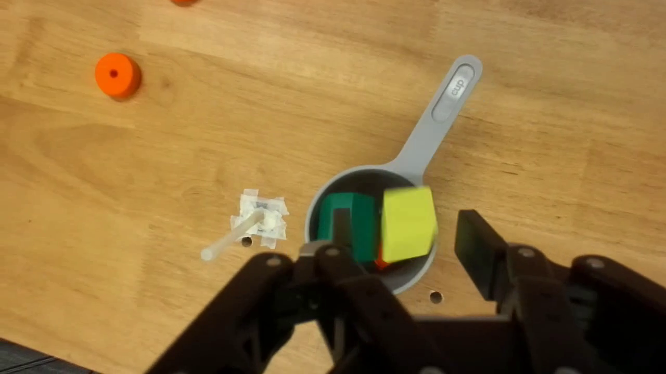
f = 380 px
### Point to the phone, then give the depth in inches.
no phone in view

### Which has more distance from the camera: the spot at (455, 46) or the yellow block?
the spot at (455, 46)

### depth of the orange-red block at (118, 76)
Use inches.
12.6 in

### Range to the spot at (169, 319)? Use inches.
13.0 in

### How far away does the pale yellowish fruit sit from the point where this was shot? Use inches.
can't see any pale yellowish fruit

